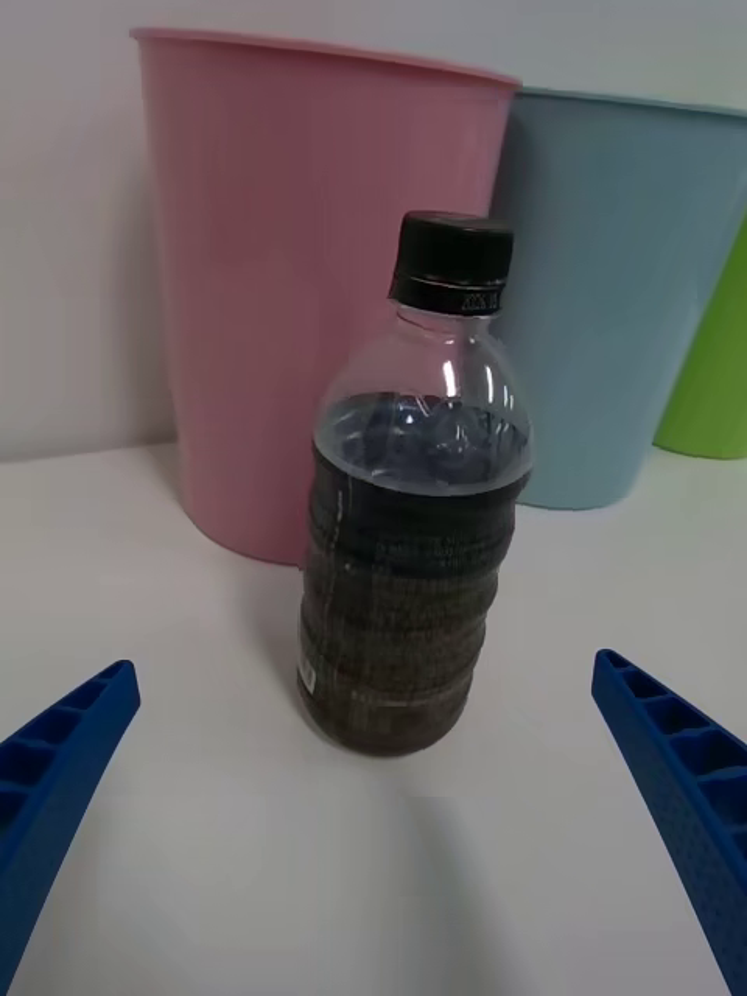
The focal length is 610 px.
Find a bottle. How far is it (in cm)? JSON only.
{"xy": [424, 458], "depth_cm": 16.6}
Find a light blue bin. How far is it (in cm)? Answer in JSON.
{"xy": [621, 240], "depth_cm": 30.4}
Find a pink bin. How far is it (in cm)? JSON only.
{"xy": [279, 206], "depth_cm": 22.6}
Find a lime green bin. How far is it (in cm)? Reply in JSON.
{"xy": [708, 406], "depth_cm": 45.5}
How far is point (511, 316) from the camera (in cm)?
34.3
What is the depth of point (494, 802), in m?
0.213
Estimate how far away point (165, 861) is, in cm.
18.7
